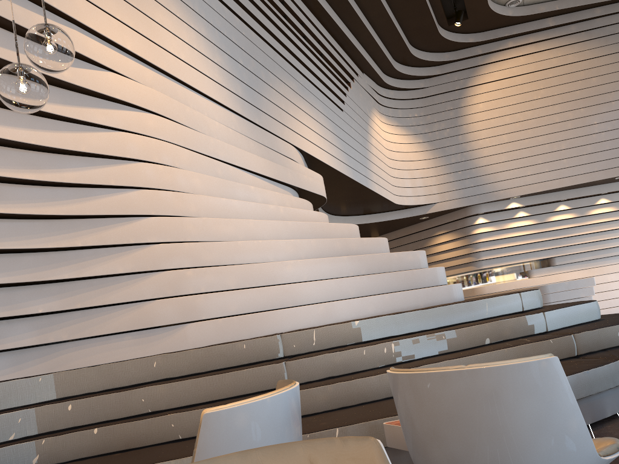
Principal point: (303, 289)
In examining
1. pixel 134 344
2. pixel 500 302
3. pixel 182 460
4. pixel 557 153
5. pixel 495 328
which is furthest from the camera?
pixel 557 153

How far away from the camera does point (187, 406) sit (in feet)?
11.2

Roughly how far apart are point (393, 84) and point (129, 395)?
903 centimetres

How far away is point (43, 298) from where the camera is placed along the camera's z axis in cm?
315

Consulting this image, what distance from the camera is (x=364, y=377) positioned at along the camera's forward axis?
3.43m

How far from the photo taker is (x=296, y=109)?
609 cm

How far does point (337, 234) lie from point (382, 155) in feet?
17.9

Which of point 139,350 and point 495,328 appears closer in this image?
point 139,350

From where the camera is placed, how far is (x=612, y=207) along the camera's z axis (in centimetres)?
1100

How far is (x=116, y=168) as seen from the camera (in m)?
3.33

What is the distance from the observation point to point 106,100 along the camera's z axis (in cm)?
330

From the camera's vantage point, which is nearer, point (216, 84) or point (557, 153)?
point (216, 84)

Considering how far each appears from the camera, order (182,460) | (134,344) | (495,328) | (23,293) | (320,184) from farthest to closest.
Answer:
(320,184), (495,328), (134,344), (23,293), (182,460)

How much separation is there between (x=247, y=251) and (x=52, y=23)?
1.81m

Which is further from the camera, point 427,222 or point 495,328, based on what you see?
point 427,222

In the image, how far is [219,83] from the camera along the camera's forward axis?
14.8 ft

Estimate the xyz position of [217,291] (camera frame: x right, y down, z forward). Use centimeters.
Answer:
(-60, 1, 374)

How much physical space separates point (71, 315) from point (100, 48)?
1.64m

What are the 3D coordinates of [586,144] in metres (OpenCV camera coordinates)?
(5.41, -2.79, 10.20)

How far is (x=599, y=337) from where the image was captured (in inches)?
158

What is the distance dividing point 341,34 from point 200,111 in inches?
195

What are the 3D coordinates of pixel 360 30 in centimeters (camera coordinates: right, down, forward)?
(92, -415, 852)

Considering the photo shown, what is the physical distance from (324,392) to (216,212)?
1.54m
